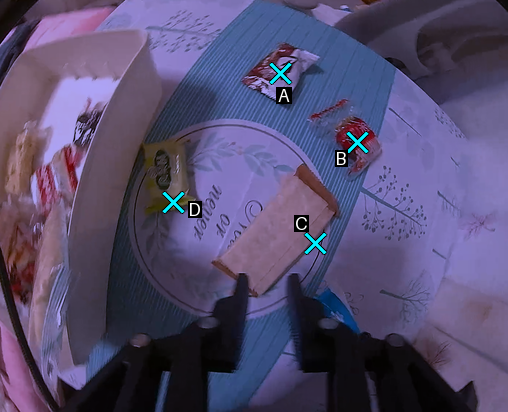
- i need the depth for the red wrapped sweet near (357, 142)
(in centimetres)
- 18.6 cm.
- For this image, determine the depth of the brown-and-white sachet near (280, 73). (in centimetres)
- 19.6 cm.
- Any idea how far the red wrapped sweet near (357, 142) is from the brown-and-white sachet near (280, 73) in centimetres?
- 10.1 cm.
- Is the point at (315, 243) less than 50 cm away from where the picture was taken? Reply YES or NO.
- YES.
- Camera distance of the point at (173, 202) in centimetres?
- 18.4 cm.
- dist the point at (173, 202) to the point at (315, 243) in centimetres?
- 13.5 cm.
